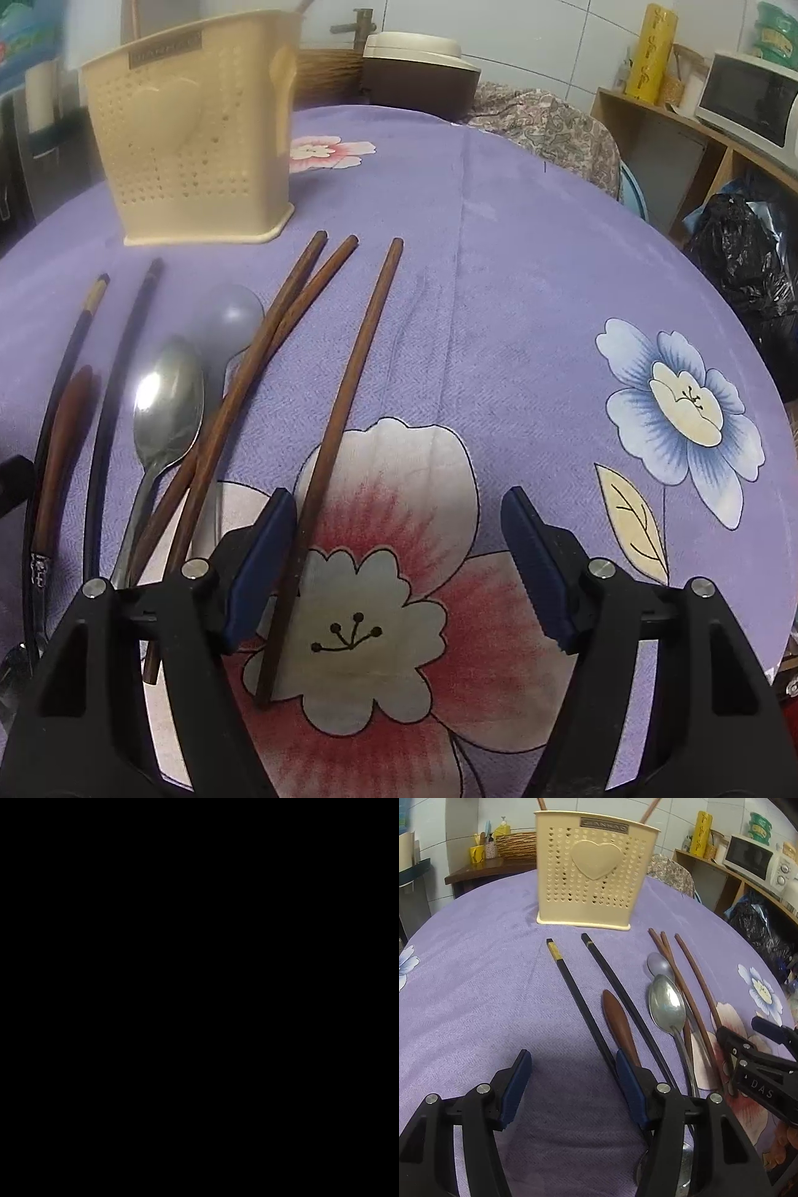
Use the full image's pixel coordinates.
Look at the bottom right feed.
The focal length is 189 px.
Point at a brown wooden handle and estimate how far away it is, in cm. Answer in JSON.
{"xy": [618, 1022], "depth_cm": 14.1}
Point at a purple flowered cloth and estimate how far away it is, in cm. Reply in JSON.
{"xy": [466, 982], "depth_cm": 16.1}
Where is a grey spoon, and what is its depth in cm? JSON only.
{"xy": [659, 965], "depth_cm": 18.3}
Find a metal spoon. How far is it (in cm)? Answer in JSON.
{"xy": [667, 1007], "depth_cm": 14.5}
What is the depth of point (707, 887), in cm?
82.5
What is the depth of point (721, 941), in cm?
28.8
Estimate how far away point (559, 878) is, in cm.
18.3
